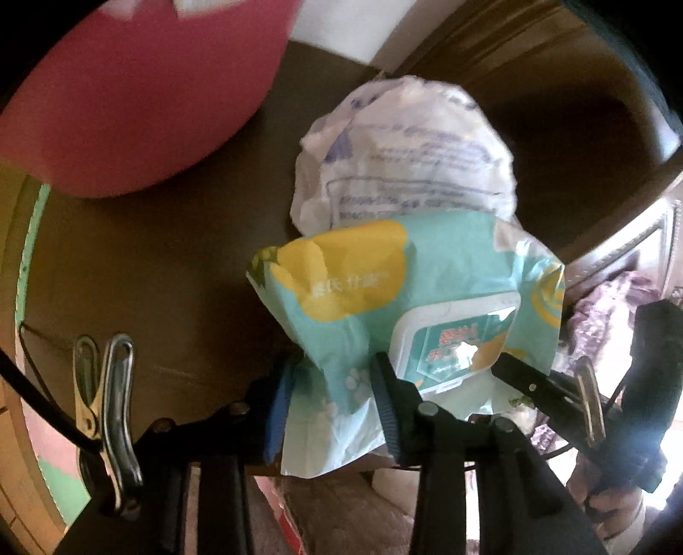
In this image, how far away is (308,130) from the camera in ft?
0.56

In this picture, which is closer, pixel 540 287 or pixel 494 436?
pixel 494 436

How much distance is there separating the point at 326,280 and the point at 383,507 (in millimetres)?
325

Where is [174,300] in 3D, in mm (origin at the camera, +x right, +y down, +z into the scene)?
(-95, 5, 139)

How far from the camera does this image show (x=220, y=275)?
0.493ft

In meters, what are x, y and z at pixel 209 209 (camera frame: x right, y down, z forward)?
(-0.077, -0.052, 0.147)

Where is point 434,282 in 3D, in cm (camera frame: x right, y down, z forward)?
(4.5, -0.4, 11.0)

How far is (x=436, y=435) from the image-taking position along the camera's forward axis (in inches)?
2.54

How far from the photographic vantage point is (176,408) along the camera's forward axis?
136 millimetres

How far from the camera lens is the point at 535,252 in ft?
0.39

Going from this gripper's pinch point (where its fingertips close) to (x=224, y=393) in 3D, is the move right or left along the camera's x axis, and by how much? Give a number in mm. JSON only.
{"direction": "left", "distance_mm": 68}

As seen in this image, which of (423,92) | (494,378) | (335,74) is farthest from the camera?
(335,74)

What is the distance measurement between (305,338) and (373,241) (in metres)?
0.05

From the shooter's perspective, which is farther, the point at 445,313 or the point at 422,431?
the point at 445,313

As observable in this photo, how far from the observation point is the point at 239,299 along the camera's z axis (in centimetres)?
15.5

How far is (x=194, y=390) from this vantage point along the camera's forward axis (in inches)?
5.56

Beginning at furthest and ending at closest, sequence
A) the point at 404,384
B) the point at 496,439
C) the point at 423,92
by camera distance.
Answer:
the point at 423,92, the point at 404,384, the point at 496,439

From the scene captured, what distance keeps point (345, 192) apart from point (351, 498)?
1.201ft

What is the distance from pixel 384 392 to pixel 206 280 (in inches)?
4.68

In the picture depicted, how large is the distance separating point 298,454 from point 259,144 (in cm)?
19.2

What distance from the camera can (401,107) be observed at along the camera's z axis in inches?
4.69

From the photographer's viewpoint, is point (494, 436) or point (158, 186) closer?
point (494, 436)

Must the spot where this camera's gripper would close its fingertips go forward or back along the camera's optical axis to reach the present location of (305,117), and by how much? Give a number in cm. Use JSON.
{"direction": "forward", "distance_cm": 4.1}

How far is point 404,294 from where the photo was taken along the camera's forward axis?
0.11 metres

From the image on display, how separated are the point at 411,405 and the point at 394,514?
0.29 meters

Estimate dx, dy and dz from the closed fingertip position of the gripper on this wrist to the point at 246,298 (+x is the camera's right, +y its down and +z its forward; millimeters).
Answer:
(-53, -31, 26)

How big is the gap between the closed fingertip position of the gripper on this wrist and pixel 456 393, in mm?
85
